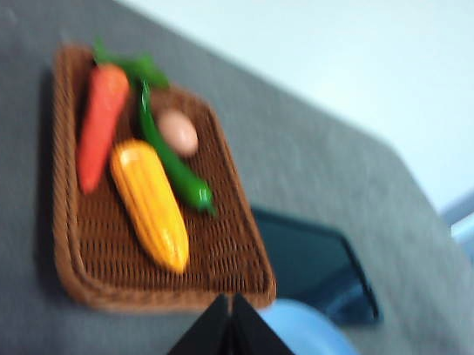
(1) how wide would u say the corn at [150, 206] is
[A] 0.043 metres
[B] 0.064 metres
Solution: A
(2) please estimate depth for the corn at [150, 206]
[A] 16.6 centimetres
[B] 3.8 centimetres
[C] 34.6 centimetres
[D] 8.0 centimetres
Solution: C
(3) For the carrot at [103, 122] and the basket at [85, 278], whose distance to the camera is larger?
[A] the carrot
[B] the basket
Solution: A
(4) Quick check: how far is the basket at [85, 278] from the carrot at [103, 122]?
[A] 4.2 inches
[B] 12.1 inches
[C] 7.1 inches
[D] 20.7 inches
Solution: C
